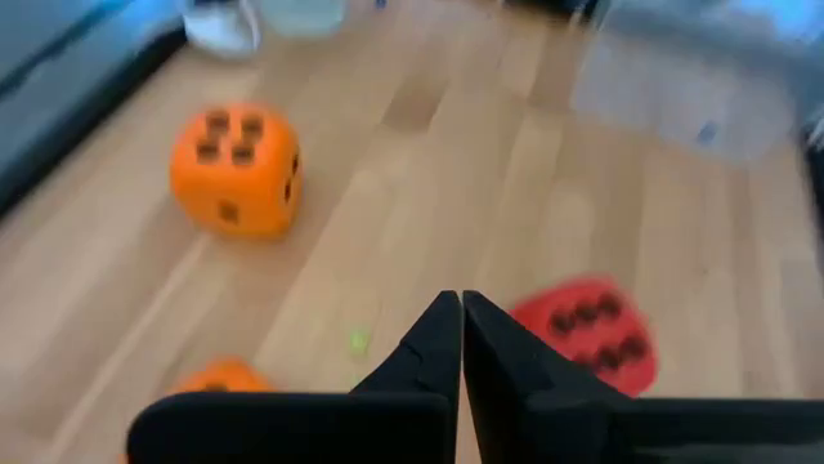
<question>If a divider were set up midway between the red die at pixel (582, 316) and the tiny translucent orange die at pixel (236, 159), which compartment would the red die at pixel (582, 316) end up in, from the camera's view: right or left? Format: JSON</question>
<answer>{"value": "right"}</answer>
<question>If this photo is mirrored horizontally, which side of the tiny translucent orange die at pixel (236, 159) will the red die at pixel (582, 316) be on, left or right? Format: JSON</question>
<answer>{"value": "left"}</answer>
